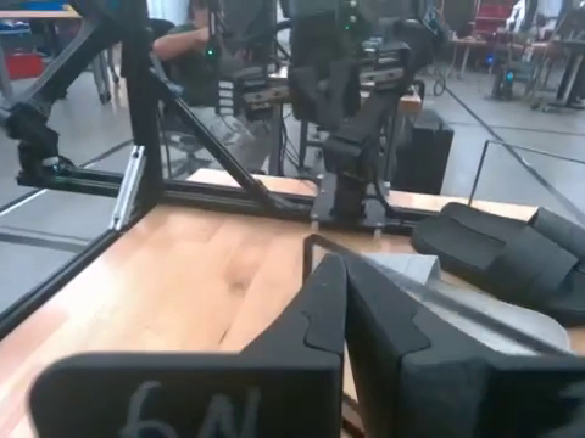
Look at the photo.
<question>How much more depth does the surface at (6, 52) have than the surface at (400, 61)? Roughly is fine. Use a full sentence.</question>
<answer>The depth gap between the surface at (400, 61) and the farther surface at (6, 52) is 3.90 metres.</answer>
<question>How far does the camera sit from the surface at (579, 150)? Roughly is fine. Use a full sentence.</question>
<answer>In this image, the depth of the surface at (579, 150) is roughly 3.69 metres.</answer>
<question>which of the surface at (544, 258) and the surface at (416, 139) does the camera see from farther away
Use a full sentence.</question>
<answer>When the surface at (544, 258) and the surface at (416, 139) are compared by camera distance, the farther is the surface at (416, 139).</answer>
<question>Looking at this photo, what's the depth of the surface at (284, 72)? Roughly is fine. Use a full sentence.</question>
<answer>From where the picture was taken, the surface at (284, 72) is about 0.42 metres away.</answer>
<question>What's the range from the camera to the surface at (289, 268)? Roughly is fine. Use a full sentence.</question>
<answer>The z-distance from the camera to the surface at (289, 268) is 0.57 metres.</answer>
<question>I'm wondering how far the surface at (6, 52) is from the surface at (289, 268). Roughly is fine. Use a full sentence.</question>
<answer>The estimated distance from the surface at (6, 52) to the surface at (289, 268) is 5.22 metres.</answer>
